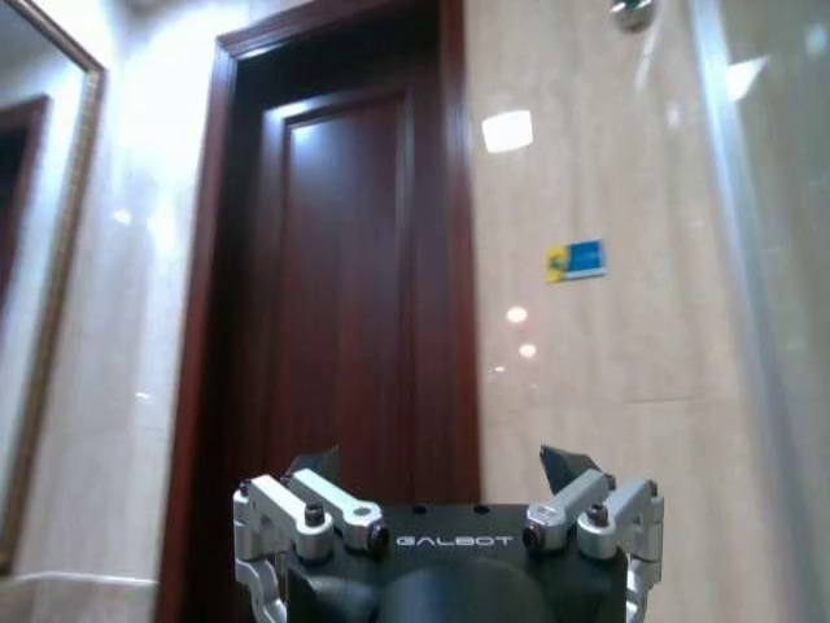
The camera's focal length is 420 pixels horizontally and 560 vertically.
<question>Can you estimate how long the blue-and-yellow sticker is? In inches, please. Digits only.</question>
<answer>4.8</answer>
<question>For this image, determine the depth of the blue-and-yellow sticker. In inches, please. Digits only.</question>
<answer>36.4</answer>
